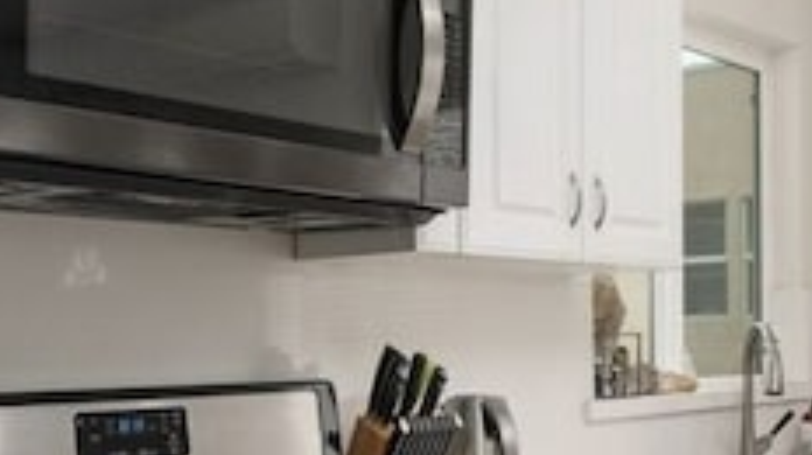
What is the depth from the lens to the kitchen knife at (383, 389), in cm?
197.6
